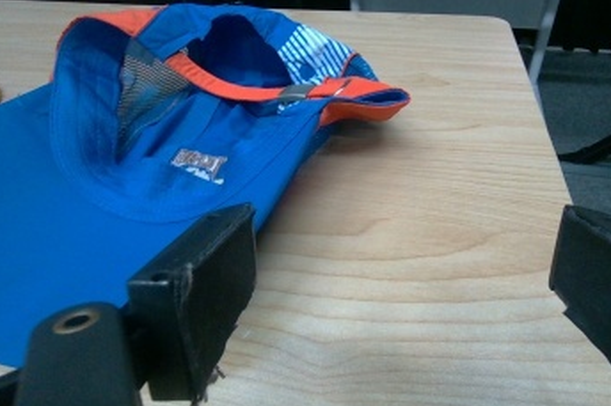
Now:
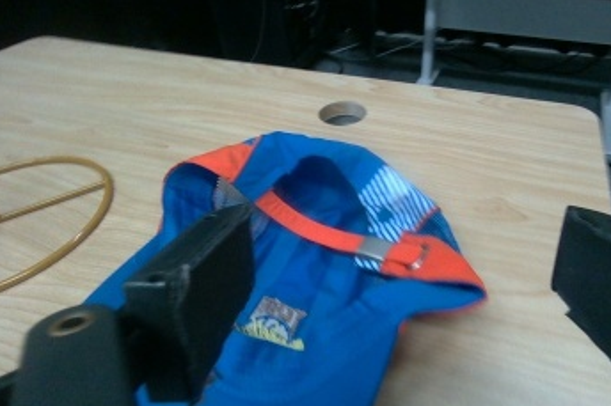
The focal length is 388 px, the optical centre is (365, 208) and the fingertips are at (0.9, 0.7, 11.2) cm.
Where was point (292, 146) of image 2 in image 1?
[204, 13]
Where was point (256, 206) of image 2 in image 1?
[167, 66]
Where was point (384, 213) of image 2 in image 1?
[305, 68]
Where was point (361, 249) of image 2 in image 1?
[282, 94]
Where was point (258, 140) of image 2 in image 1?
[164, 7]
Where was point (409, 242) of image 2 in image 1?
[331, 82]
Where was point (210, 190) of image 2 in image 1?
[116, 68]
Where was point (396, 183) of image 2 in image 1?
[315, 35]
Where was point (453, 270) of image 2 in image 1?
[375, 87]
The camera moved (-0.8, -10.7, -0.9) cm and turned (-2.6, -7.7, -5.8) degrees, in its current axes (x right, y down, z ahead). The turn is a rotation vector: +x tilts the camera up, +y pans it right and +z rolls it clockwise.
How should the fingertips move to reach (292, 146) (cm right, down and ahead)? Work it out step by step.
Match in image 1: (204, 13)
Lens distortion: small
With the camera's turn undone = (204, 13) rotated by (2.6, 7.7, 5.8) degrees = (280, -13)
Shift in y = -13 - 146 = -159 px
Pixels from centre = -13 - 208 = -221 px
Depth = (focal length · move down - pixels from centre · move ahead) / shift = (388 · (-10.7) - (-221) · (-0.9)) / (-159) = (-4151.6 - 198.9) / (-159) = -4350.5 / (-159) = 27.4 cm
Right of the camera = (x - centre x) · depth / focal length = (292 - 365) · 27.4 / 388 = -5.2 cm
Down from the camera = (y - centre y) · depth / focal length = (146 - 208) · 27.4 / 388 = -4.4 cm
From the fingertips = (right, down, depth) - fingertips = (-5.2, -4.4, 27.4) - (0.9, 0.7, 11.2) = (-6.1, -5.1, 16.2) cm
If I closed now, would that point be between the fingertips? no
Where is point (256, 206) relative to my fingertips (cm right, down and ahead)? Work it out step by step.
Match in image 1: (167, 66)
Lens distortion: small
With the camera's turn undone = (167, 66) rotated by (2.6, 7.7, 5.8) degrees = (241, 38)
Shift in y = 38 - 206 = -168 px
Pixels from centre = 38 - 208 = -170 px
Depth = (focal length · move down - pixels from centre · move ahead) / shift = (388 · (-10.7) - (-170) · (-0.9)) / (-168) = (-4151.6 - 153) / (-168) = -4304.6 / (-168) = 25.6 cm
Right of the camera = (x - centre x) · depth / focal length = (256 - 365) · 25.6 / 388 = -7.2 cm
Down from the camera = (y - centre y) · depth / focal length = (206 - 208) · 25.6 / 388 = -0.1 cm
From the fingertips = (right, down, depth) - fingertips = (-7.2, -0.1, 25.6) - (0.9, 0.7, 11.2) = (-8.1, -0.8, 14.4) cm
If I closed now, would that point be between the fingertips? no
